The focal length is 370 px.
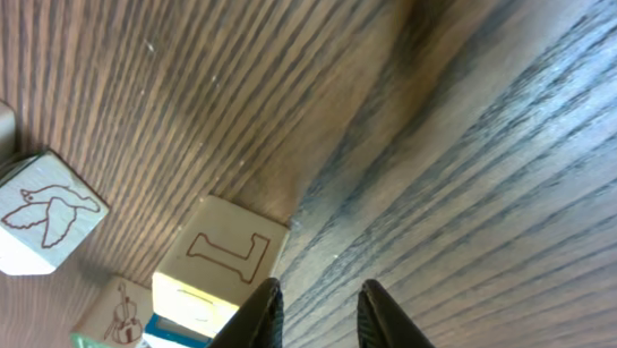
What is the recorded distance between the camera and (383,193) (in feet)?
0.320

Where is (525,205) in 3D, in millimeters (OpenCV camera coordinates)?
(52, 8, 86)

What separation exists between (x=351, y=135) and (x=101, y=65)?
68 mm

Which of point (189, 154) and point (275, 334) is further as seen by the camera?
point (189, 154)

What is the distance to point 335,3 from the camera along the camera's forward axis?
6.9 centimetres

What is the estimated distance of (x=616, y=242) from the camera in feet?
0.281

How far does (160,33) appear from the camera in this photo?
0.085 meters

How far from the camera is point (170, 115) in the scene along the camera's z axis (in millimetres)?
101

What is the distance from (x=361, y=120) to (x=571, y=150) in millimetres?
44

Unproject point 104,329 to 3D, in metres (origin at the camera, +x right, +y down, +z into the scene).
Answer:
(-0.096, 0.073, 0.176)

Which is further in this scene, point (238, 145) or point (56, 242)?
point (56, 242)

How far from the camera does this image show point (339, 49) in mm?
75

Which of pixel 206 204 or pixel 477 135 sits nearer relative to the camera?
pixel 477 135

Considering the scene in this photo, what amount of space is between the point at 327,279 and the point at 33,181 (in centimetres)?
10.6

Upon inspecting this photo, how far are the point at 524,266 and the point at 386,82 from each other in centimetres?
6.7

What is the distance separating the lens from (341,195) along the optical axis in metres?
0.102

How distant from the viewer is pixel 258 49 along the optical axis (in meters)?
0.080
